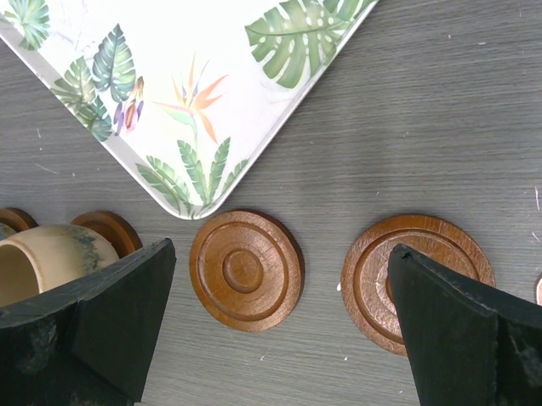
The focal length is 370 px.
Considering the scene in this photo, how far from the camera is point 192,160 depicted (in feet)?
1.109

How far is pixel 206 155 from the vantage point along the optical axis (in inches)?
13.05

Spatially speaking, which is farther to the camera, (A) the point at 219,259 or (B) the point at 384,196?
(A) the point at 219,259

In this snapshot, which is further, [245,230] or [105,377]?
[245,230]

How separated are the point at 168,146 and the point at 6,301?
20.7 cm

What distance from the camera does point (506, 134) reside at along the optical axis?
242 mm

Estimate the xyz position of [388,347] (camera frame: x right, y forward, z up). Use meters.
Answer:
(0.092, 0.280, -0.113)

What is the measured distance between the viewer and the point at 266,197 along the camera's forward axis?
1.042 ft

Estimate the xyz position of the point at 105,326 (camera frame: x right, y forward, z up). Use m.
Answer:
(-0.043, 0.096, -0.032)

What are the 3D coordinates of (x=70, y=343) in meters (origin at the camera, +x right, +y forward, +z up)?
(-0.043, 0.080, -0.030)

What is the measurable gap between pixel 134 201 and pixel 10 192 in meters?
0.190

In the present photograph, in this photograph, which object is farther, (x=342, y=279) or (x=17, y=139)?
(x=17, y=139)

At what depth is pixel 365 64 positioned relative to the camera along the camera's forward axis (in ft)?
0.898

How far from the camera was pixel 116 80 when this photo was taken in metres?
0.360

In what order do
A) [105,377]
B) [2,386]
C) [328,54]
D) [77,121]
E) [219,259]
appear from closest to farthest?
[2,386] < [105,377] < [328,54] < [219,259] < [77,121]

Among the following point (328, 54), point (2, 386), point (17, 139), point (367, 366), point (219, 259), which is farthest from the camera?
point (17, 139)

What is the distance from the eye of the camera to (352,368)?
30.3cm

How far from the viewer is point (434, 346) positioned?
10.1cm

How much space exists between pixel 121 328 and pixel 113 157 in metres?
0.311

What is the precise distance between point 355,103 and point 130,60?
0.709ft

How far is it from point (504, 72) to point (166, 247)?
9.53 inches

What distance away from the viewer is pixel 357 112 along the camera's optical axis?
28.0cm

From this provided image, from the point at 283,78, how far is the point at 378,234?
144 mm
